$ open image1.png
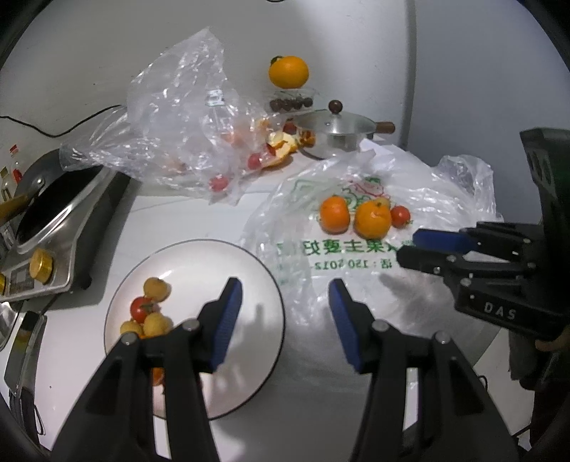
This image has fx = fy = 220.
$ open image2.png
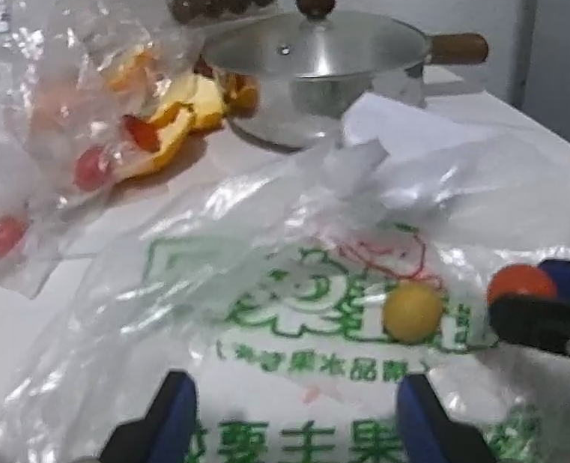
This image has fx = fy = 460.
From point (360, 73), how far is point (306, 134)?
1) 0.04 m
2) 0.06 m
2) 0.06 m
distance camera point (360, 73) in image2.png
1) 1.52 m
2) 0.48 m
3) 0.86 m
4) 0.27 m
4) 0.27 m
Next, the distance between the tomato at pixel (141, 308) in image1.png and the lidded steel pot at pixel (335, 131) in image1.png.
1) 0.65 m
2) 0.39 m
2) 0.39 m
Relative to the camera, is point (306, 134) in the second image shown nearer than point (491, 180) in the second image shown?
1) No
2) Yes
1) No
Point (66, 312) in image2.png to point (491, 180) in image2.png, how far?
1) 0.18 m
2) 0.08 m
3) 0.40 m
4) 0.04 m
1) 0.18 m
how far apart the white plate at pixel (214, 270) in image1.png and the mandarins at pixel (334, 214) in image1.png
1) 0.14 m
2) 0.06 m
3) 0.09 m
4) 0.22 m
1) 0.14 m
